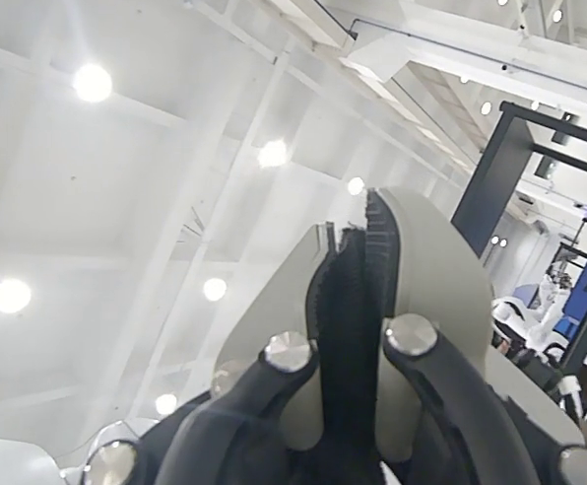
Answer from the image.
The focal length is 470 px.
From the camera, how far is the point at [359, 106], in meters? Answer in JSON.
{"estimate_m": 4.84}

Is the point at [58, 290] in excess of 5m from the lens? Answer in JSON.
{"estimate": false}

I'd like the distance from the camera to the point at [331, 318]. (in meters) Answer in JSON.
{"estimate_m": 0.11}

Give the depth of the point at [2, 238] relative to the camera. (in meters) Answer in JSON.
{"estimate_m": 3.15}

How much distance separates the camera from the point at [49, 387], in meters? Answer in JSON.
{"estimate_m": 3.78}

